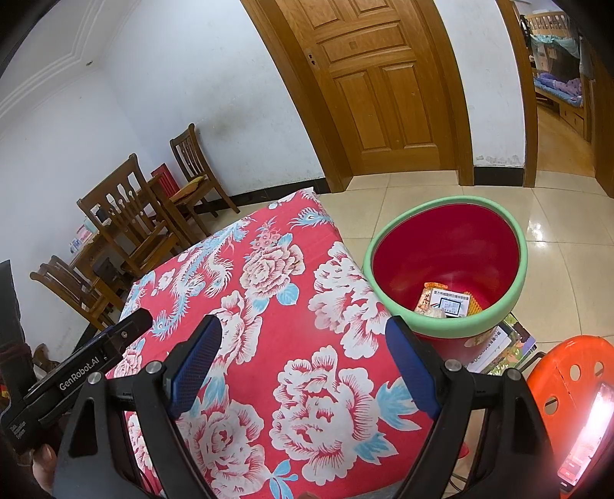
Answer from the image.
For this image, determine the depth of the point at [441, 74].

The point at [441, 74] has a depth from the camera of 0.863 metres.

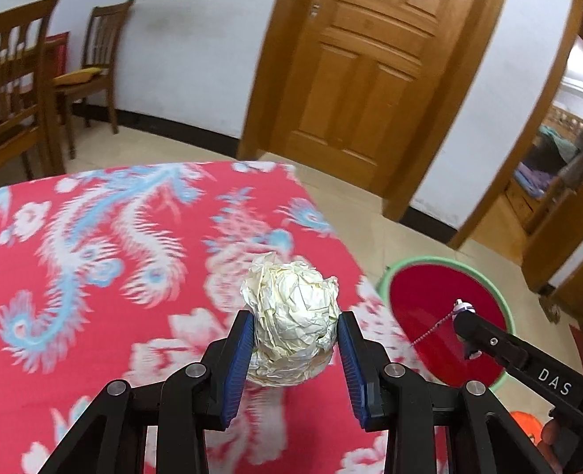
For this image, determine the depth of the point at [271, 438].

The point at [271, 438] has a depth from the camera of 0.153 metres.

